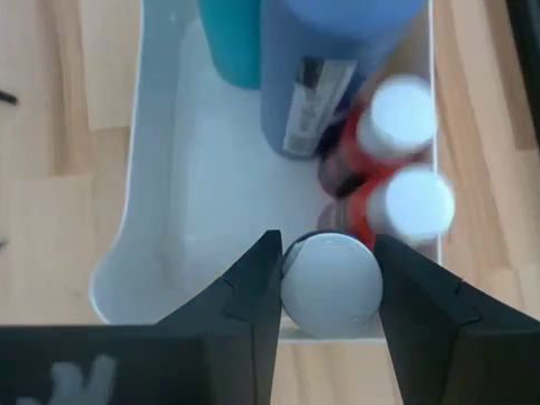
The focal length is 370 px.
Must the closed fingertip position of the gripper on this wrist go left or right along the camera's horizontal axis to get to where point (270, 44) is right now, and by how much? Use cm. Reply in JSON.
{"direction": "left", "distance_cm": 1.9}

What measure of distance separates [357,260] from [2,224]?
222 millimetres

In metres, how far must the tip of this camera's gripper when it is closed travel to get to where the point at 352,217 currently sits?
0.047

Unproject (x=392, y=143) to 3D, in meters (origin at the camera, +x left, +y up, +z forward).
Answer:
(-0.043, 0.021, 0.125)

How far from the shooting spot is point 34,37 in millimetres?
240

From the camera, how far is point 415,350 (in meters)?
0.073

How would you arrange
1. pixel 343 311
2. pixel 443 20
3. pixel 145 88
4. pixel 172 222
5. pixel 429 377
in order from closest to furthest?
pixel 429 377 < pixel 343 311 < pixel 145 88 < pixel 172 222 < pixel 443 20

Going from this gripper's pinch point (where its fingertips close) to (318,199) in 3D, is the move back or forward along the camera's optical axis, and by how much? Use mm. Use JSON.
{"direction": "forward", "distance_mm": 119}

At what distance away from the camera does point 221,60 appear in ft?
0.686

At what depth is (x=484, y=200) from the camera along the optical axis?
9.14 inches

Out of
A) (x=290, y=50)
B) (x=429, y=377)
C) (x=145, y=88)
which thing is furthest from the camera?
(x=145, y=88)

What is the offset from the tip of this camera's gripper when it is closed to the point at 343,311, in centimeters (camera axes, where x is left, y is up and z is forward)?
(0.1, -0.8, -1.8)

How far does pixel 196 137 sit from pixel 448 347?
0.650ft

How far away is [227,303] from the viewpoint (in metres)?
0.064

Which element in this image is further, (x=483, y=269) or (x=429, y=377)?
(x=483, y=269)

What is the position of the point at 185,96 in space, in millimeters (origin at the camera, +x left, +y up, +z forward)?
(53, 67, 235)

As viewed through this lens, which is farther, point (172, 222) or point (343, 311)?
point (172, 222)

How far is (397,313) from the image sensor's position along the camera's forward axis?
82 millimetres

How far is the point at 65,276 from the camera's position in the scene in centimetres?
22.1

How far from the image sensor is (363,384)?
0.215 m

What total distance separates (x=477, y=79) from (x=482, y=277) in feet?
0.449

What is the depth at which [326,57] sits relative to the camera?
0.107 metres

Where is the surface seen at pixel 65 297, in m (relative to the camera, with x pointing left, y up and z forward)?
(0.117, -0.055, 0.220)

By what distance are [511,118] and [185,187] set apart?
226 mm

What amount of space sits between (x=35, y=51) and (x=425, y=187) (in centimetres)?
24.8

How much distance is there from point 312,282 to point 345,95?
7.3 cm

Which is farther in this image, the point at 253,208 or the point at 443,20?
the point at 443,20
